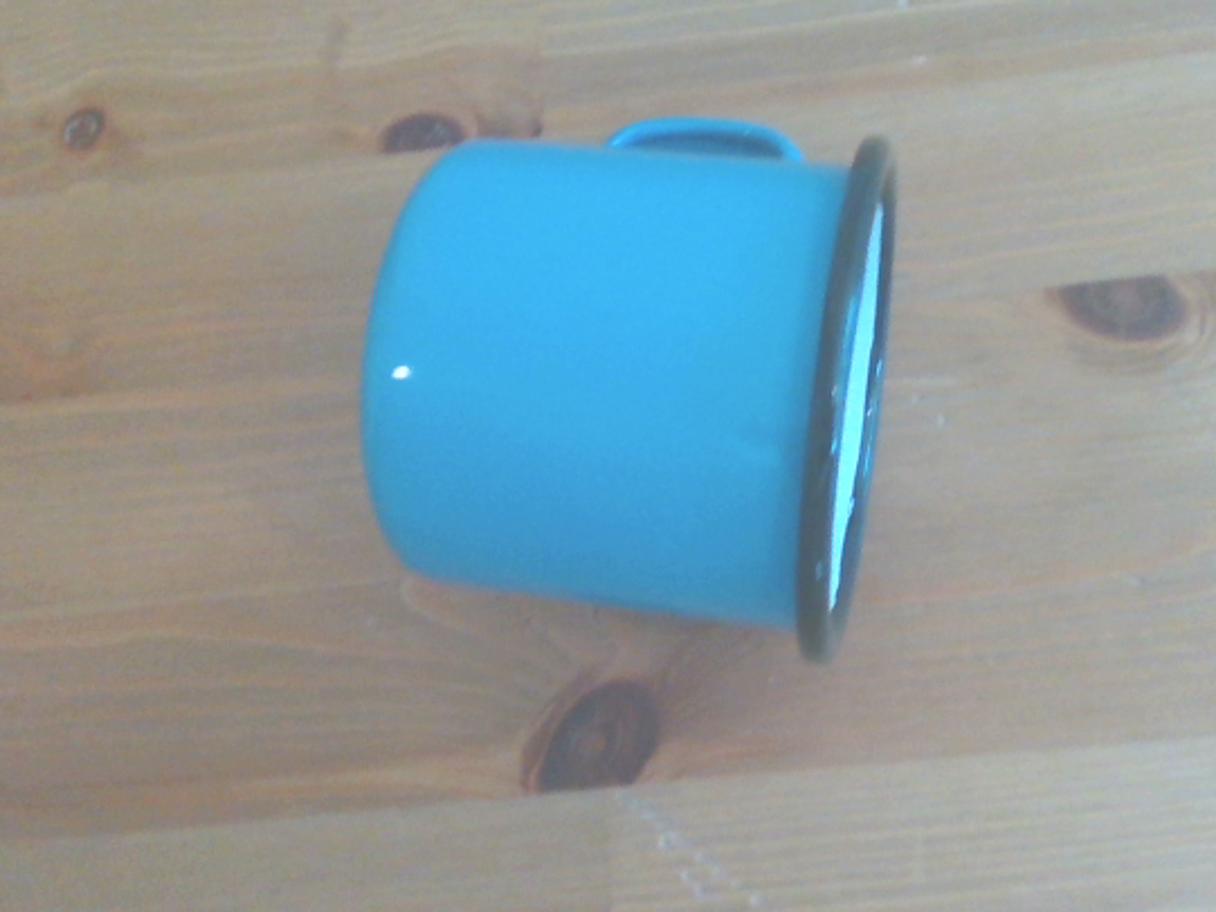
Query: I'm about to grab the dark wood knot near column 608, row 737. How wide is it?
Result: 2.3 cm
Query: What's the distance to the mug near column 625, row 338 from the camera position?
Result: 21.1 cm
Query: how far away is the dark wood knot near column 608, row 737 from the camera in this shot
Result: 28.3 cm
